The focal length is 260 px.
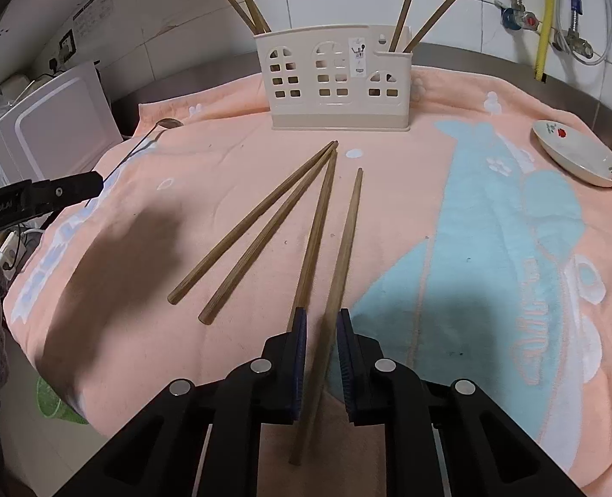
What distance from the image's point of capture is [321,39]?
233mm

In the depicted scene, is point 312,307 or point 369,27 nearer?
point 312,307

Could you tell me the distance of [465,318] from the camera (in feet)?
0.430

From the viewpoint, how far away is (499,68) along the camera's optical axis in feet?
0.895

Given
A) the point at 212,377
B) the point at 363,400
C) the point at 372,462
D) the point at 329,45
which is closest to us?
the point at 363,400

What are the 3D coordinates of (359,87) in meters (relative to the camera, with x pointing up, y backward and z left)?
(0.195, -0.272, -0.063)

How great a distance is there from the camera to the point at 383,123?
0.301m

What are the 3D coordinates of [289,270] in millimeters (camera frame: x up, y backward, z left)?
(-15, -175, 11)

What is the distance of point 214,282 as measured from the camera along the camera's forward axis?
177 mm

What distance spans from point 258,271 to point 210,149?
0.241 metres

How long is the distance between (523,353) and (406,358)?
0.247 ft

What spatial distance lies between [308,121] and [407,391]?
336 mm

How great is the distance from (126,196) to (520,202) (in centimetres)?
46.0

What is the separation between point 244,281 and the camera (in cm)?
17.4

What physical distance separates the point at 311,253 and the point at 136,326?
0.141m

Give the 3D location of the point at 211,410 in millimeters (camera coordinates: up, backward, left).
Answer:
(-48, -64, 28)

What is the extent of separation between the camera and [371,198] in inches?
8.47

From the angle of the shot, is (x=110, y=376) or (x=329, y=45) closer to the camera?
(x=110, y=376)

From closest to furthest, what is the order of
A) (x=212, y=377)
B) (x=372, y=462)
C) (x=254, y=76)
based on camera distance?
(x=372, y=462) → (x=212, y=377) → (x=254, y=76)

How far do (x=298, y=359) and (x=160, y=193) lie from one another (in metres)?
0.276

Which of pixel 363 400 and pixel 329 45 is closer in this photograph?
pixel 363 400

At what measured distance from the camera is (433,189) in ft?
0.705

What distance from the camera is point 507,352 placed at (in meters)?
0.109
